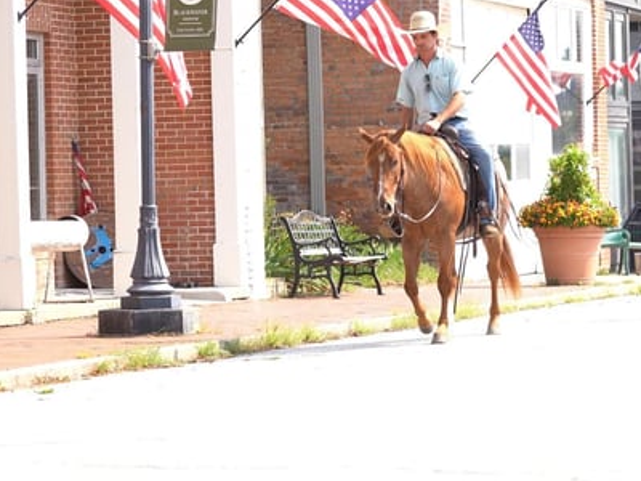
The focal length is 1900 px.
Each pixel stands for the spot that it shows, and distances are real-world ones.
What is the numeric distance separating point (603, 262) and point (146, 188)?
51.1 feet

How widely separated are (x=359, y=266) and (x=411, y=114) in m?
7.86

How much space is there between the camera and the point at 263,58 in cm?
2545

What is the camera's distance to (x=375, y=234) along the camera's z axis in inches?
983

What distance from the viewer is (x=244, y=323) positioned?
57.7ft

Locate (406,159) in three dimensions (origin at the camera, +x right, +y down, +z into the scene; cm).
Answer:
(69, -65, 1526)

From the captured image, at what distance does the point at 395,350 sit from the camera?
49.2 feet

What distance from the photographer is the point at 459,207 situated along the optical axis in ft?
52.3

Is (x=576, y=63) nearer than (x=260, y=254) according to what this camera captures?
No

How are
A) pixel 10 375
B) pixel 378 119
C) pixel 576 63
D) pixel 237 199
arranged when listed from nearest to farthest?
pixel 10 375 → pixel 237 199 → pixel 378 119 → pixel 576 63

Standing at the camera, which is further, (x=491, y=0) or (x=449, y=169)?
(x=491, y=0)

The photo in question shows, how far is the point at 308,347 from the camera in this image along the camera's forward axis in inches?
620

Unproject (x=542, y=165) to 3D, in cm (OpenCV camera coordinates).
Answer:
(341, -114, 2914)

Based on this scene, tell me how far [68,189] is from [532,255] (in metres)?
9.01

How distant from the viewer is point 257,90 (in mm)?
21503

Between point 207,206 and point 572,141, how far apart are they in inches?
428

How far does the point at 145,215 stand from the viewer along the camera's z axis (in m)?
16.5

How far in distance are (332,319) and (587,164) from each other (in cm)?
763

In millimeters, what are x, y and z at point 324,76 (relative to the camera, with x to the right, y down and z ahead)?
(53, -2174, 25183)

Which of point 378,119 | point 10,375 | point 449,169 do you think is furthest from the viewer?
point 378,119

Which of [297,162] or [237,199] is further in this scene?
[297,162]

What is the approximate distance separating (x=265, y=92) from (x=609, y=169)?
360 inches

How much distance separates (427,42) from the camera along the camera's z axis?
15.7 meters
